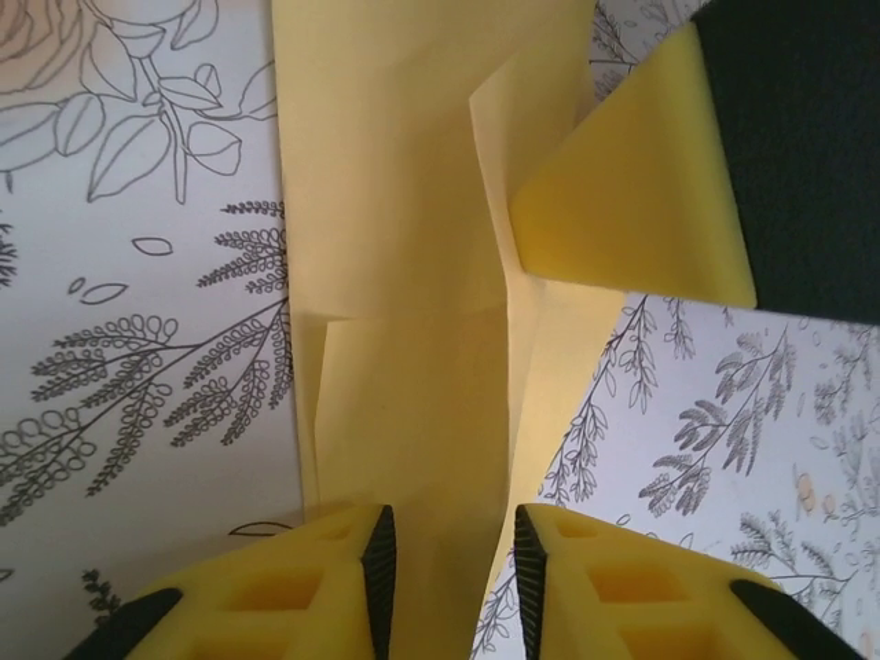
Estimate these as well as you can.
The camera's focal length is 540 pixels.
how about the yellow paper seen at [429, 344], up or down from the tool axis in the gripper cam?

up

Side offset from my fingertips to the yellow paper seen at [429, 344]? A rough figure will do.

5 mm to the left

What's the approach-axis offset to the yellow paper seen at [429, 344] from the fingertips? A rough figure will do.

27 mm

